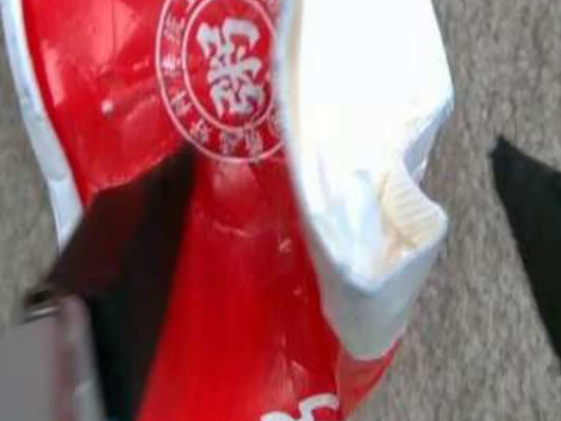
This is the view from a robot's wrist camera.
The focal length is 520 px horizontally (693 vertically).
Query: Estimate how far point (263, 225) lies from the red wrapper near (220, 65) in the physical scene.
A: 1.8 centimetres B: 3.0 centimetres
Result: B
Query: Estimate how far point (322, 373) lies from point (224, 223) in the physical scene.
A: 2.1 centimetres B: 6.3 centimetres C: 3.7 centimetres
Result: C
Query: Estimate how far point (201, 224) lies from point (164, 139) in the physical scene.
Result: 1.7 centimetres
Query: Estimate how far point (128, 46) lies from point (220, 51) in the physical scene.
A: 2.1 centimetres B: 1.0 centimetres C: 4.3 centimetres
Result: A
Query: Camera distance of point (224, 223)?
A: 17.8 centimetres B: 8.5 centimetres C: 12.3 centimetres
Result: C
